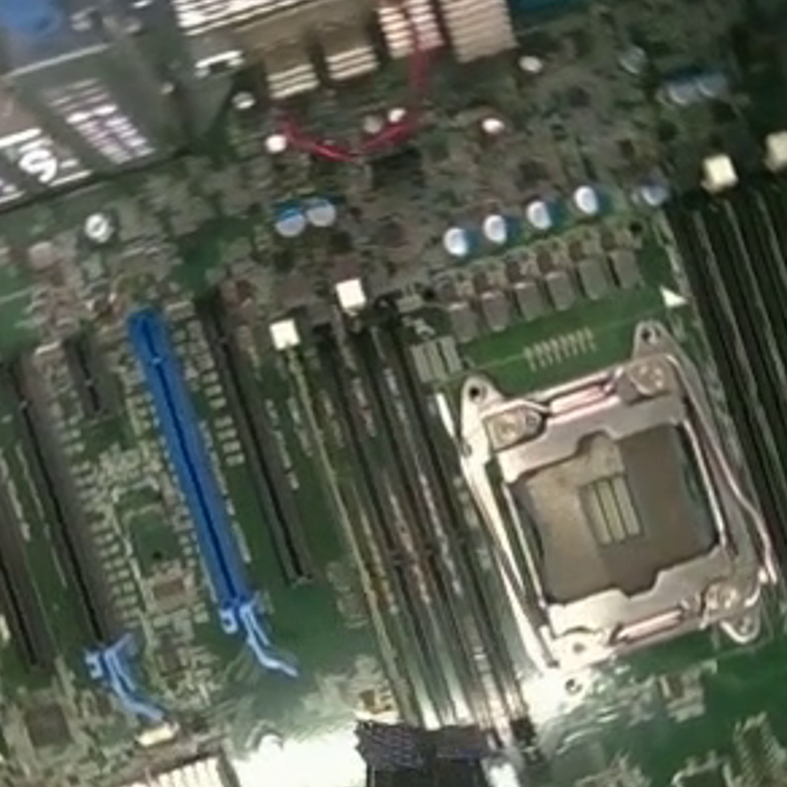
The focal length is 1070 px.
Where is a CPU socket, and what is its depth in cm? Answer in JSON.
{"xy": [607, 491], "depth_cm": 32.5}
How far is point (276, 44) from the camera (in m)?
0.306
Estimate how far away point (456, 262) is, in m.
0.325
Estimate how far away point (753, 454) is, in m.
0.326
